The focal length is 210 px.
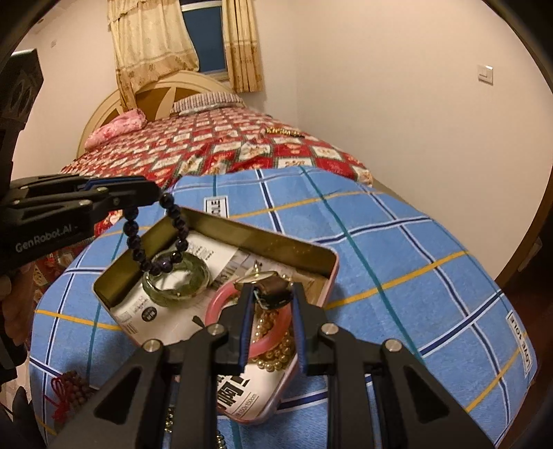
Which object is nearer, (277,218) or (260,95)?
(277,218)

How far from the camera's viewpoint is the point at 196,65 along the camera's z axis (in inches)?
59.75

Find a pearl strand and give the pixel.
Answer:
(277, 361)

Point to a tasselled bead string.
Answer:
(74, 389)

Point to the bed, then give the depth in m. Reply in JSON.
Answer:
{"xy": [221, 145], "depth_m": 0.543}

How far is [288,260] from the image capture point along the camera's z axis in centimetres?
21.1

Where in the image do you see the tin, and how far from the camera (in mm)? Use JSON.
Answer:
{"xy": [325, 257], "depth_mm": 182}

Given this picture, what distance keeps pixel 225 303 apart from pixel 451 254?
10.57 inches

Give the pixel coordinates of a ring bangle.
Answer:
[270, 340]

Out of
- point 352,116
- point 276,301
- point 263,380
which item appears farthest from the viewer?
point 352,116

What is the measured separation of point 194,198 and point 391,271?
290 mm

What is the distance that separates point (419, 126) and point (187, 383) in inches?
52.63

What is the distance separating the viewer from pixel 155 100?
5.100 ft

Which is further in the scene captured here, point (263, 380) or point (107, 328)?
point (107, 328)

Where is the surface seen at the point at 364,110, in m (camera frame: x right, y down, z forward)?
(0.671, -0.883, 1.194)

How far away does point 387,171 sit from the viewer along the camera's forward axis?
1218 millimetres

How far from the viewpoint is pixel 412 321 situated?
0.149 metres

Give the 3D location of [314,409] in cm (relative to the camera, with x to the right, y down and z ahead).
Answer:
(3.2, 12.4, 11.2)

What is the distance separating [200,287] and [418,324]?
209mm

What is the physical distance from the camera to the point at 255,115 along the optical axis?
3.604ft

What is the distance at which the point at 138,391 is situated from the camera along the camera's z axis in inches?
1.62

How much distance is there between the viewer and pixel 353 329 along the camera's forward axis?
0.158 m

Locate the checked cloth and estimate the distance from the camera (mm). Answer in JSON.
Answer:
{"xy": [397, 221], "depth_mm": 244}
